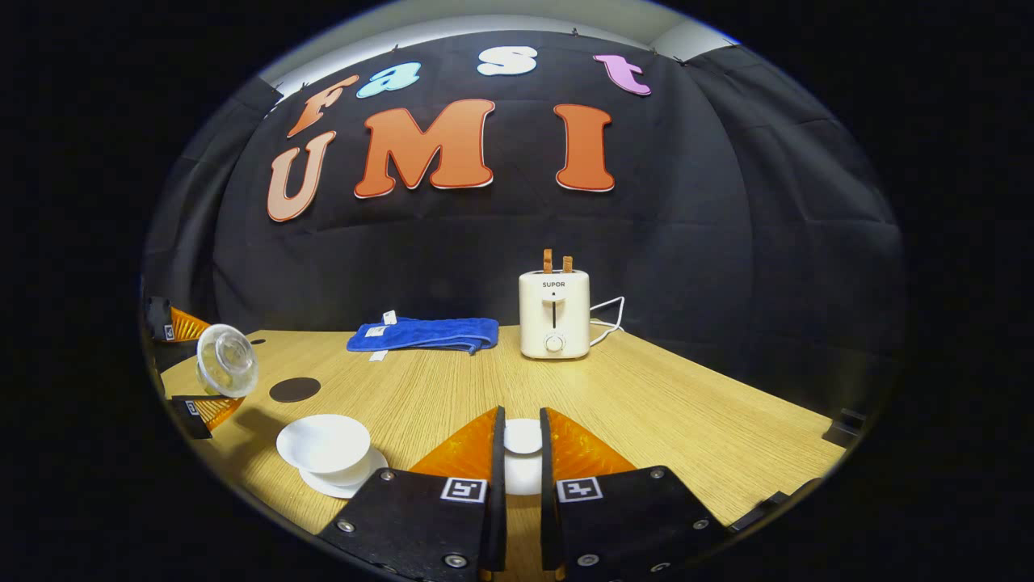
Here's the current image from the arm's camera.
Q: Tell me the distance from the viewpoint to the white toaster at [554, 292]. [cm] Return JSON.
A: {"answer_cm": 42.1}
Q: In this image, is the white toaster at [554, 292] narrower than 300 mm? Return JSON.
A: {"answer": true}
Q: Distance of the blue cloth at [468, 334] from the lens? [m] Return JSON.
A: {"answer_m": 0.552}
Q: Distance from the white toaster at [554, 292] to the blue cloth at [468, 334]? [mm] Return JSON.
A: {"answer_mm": 235}
